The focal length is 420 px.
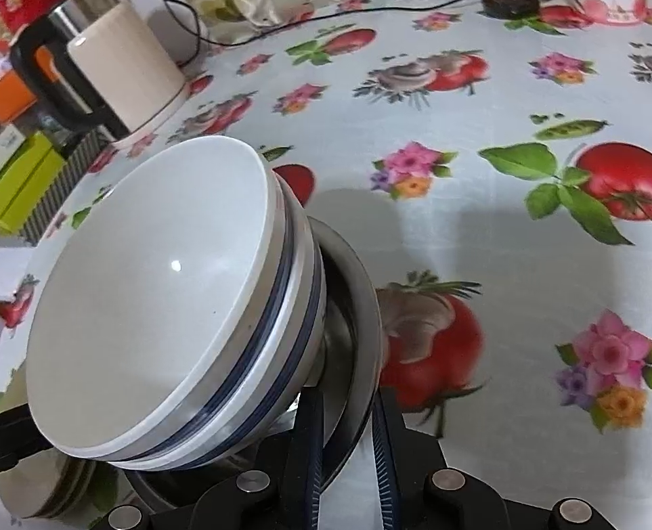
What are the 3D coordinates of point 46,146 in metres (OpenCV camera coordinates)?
(-0.436, -0.192, 0.527)

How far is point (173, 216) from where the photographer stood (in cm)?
15.5

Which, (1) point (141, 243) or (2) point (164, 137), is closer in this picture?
(1) point (141, 243)

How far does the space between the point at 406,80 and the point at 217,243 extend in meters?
0.266

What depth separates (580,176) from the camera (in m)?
0.213

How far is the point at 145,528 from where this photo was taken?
0.059 metres

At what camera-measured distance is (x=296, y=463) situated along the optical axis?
8.1 centimetres

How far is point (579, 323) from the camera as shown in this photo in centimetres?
16.8

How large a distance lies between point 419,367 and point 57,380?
0.513ft

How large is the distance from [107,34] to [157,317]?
459mm

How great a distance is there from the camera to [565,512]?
58mm

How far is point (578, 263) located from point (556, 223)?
29 mm

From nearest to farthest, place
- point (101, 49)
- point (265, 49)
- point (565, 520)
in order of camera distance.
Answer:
point (565, 520), point (101, 49), point (265, 49)

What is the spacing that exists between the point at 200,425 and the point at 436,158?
231 millimetres

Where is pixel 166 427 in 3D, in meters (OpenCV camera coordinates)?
(-0.038, 0.038, 0.088)

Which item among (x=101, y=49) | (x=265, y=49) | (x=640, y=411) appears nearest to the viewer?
(x=640, y=411)

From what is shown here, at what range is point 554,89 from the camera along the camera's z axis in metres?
0.263

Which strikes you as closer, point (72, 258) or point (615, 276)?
point (72, 258)

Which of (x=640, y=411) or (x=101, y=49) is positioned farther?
(x=101, y=49)

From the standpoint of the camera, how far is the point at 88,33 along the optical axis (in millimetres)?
400

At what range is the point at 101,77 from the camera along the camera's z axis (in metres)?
0.441

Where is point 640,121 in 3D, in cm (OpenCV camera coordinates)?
(21.5, -10.4, 21.5)

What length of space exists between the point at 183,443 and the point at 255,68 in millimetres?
501
